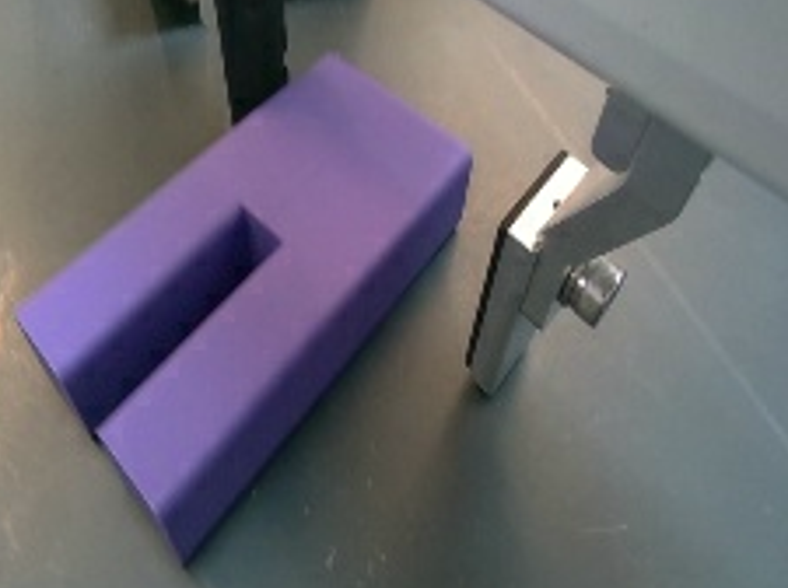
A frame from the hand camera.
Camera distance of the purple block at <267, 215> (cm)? 12.9 cm.
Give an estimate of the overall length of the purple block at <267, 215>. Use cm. 10.1 cm.
